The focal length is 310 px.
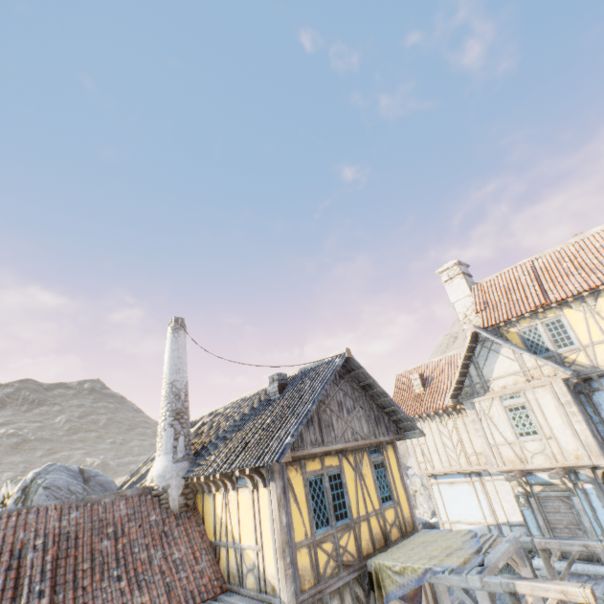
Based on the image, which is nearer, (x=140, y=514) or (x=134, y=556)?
(x=134, y=556)

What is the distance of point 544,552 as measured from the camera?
7.88 m

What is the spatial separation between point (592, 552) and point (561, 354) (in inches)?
270

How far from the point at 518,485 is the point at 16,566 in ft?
54.5

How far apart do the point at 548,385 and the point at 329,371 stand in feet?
30.5

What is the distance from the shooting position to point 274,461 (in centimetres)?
710

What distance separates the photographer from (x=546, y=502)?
467 inches

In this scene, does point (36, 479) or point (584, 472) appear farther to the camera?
point (36, 479)

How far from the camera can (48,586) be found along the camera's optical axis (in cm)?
689

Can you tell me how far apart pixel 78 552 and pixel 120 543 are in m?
0.97

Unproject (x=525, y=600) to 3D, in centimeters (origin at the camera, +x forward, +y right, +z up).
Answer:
(602, 440, -591)

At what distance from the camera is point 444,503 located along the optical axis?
16.3 m

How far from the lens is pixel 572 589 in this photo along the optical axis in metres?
5.54

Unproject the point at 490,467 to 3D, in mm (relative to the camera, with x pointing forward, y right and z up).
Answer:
(13377, 8237, -7281)

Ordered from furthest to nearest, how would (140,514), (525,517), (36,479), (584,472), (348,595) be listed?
(36,479) > (525,517) > (584,472) > (140,514) > (348,595)

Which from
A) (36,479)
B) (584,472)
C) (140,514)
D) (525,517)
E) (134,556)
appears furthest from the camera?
(36,479)

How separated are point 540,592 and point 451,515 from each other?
472 inches

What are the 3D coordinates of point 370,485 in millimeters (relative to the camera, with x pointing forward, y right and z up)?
(9856, 2220, -5965)

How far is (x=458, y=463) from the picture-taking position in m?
15.5

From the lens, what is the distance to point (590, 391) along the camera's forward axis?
1213 centimetres

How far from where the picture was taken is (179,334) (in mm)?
13095

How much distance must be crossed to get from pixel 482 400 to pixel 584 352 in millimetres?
4259

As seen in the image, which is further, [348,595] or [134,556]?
[134,556]
